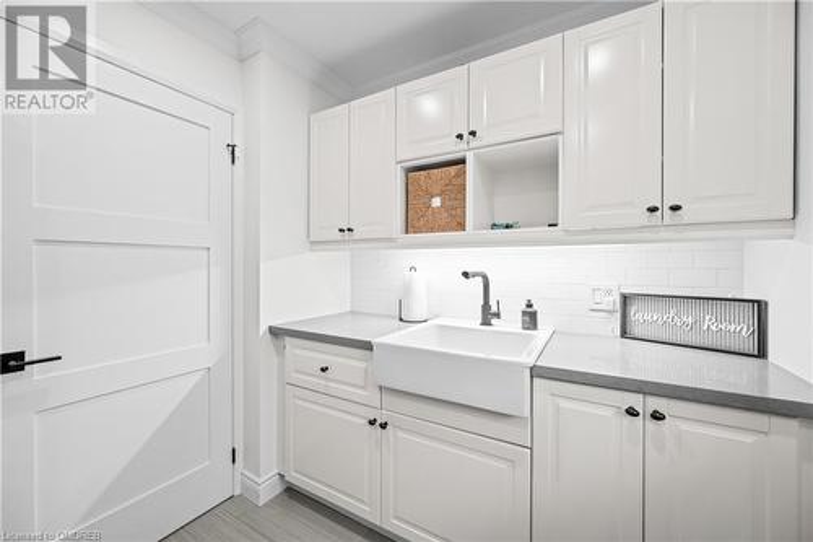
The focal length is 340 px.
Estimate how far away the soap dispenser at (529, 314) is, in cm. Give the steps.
Edges: (529, 299), (529, 330)
Physical size: about 16.4 cm
Size in pixels = 330 - 299 = 31 px
Depth = focal length * physical size / size in pixels = 340 * 16.4 / 31 = 179.9 cm
